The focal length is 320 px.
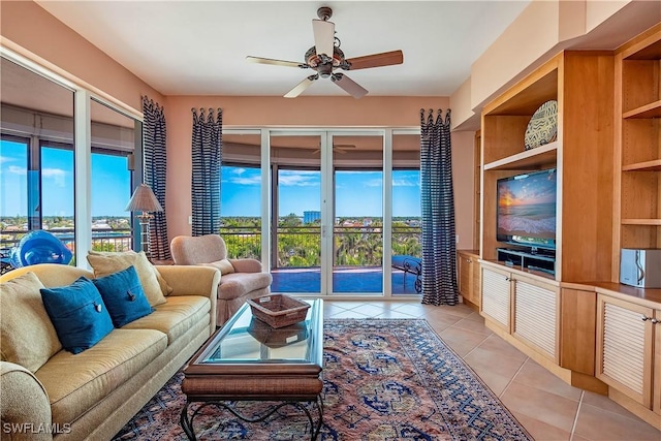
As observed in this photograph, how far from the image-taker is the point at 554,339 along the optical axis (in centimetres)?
249

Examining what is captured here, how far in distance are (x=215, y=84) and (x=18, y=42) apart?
2.03m

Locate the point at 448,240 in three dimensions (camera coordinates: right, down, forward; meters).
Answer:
(1.64, 0.27, 4.52)

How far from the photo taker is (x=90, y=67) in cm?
314

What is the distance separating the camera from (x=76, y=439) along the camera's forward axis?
1.45 m

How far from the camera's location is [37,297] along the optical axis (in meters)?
1.79

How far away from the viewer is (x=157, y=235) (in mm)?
4371

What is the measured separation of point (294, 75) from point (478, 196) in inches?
118

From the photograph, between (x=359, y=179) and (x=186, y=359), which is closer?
(x=186, y=359)

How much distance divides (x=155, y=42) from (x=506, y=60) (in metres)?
3.30

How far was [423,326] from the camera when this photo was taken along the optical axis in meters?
3.57

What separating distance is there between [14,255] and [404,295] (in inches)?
169

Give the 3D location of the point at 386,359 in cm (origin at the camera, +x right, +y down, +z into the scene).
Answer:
(47, 117, 273)

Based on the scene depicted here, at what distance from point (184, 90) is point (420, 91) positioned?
3212 mm

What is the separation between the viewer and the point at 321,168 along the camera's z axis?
480 cm

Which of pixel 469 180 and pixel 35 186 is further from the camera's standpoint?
pixel 469 180

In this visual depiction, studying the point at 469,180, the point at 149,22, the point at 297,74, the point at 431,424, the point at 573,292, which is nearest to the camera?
the point at 431,424

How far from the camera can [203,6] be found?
260cm

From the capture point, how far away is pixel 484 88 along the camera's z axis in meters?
3.33

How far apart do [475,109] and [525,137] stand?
626 millimetres

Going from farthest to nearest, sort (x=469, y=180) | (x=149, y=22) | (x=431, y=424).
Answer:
(x=469, y=180)
(x=149, y=22)
(x=431, y=424)

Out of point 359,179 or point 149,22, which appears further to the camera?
point 359,179

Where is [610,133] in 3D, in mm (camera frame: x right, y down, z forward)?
(2068, -640, 2396)
